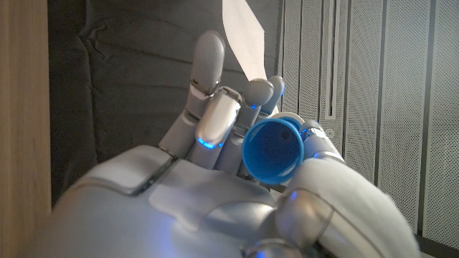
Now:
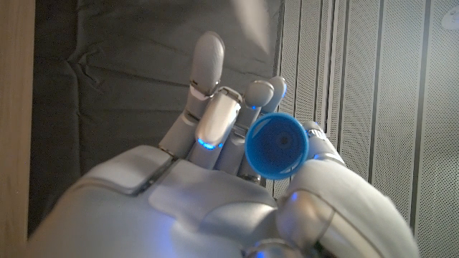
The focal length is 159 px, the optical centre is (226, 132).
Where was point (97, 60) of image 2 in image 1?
[106, 36]
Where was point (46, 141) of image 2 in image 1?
[63, 112]
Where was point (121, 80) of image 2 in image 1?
[129, 56]
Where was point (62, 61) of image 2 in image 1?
[74, 36]
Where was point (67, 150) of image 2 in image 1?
[82, 122]
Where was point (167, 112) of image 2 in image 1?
[173, 89]
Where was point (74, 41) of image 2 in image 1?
[84, 17]
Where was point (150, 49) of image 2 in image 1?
[154, 26]
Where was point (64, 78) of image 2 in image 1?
[77, 52]
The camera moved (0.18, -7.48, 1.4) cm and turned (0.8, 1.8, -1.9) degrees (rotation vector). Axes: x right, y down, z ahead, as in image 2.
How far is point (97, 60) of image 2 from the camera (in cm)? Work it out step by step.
Same point in image 1: (106, 36)
Lens distortion: small, but non-square pixels can throw off triangulation
Depth by eye ≈ 41.1 cm
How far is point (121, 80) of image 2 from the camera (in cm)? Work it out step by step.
Same point in image 1: (129, 56)
Lens distortion: small, but non-square pixels can throw off triangulation
Depth by eye ≈ 44.5 cm
